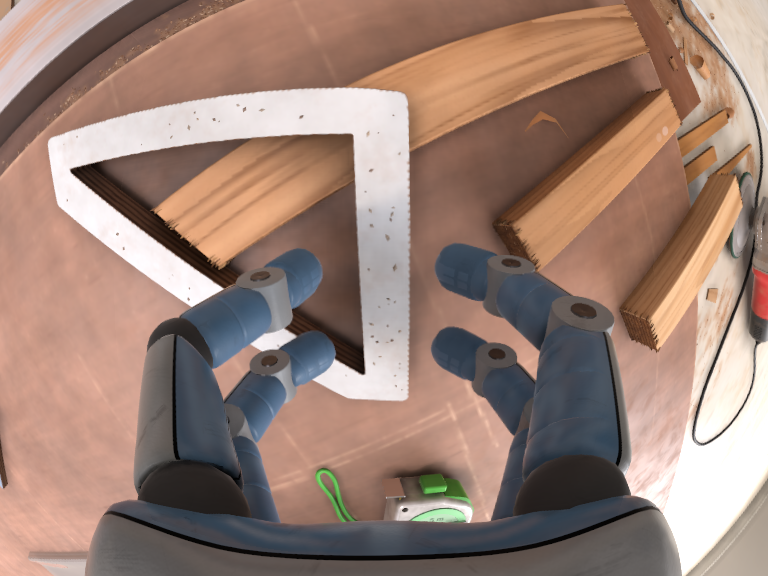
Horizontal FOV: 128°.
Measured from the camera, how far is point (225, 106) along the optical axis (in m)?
0.125

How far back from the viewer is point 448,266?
4.61 inches

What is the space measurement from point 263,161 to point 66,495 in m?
0.380

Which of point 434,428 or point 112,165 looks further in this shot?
point 434,428

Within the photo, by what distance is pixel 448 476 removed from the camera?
25.0cm

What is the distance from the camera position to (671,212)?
0.239 meters

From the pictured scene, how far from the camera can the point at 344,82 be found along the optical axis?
17.3 cm

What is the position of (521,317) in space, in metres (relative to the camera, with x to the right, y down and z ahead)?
(0.038, 0.008, 0.090)

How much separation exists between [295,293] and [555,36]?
22.3cm

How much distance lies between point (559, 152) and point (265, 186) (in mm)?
193

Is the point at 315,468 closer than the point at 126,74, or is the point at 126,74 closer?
the point at 126,74

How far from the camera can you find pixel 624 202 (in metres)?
0.225

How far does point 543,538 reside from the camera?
0.028 metres

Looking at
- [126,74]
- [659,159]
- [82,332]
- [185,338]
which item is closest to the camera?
[185,338]

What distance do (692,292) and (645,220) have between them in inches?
3.17

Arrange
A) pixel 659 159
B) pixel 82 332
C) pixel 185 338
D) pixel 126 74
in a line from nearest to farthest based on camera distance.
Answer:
pixel 185 338
pixel 126 74
pixel 82 332
pixel 659 159

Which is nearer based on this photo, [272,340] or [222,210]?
[222,210]

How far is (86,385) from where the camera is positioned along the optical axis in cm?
18.0

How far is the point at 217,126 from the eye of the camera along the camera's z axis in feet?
0.422

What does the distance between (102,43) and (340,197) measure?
0.213m

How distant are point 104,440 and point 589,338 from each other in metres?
0.317

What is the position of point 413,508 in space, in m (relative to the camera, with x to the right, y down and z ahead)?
(0.021, 0.159, 0.211)

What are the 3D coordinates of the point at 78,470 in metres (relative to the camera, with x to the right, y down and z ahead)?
(-0.277, 0.166, 0.191)
